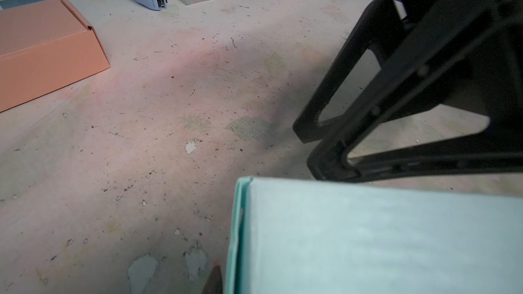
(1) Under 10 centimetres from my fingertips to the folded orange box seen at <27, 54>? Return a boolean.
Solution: False
